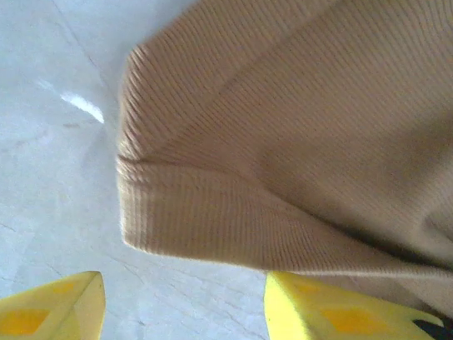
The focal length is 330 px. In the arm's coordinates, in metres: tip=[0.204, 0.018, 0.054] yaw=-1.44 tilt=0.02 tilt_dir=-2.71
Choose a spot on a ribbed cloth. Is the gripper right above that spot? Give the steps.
Ribbed cloth: at (287, 135)
Where the gripper would land: (183, 253)
Offset right in the picture ~ 0.036 m
Offset up in the picture ~ 0.033 m
Picture right, in the arm's axes = (cos(yaw), sin(yaw)) = (cos(-1.44), sin(-1.44)) = (0.130, -0.991)
Picture up, in the arm's axes = (-sin(yaw), cos(yaw)) = (0.991, 0.130)
Move = offset right * picture right + offset up * picture up = 0.036 * (0.130, -0.991) + 0.033 * (0.991, 0.130) = (0.037, -0.031) m
Goal = tip + move = (0.204, 0.018) + (0.037, -0.031) = (0.241, -0.013) m
Distance to move = sqrt(0.037**2 + (-0.031)**2) = 0.048 m
Lined up (within 0.02 m)? 0.048 >= 0.02, so no
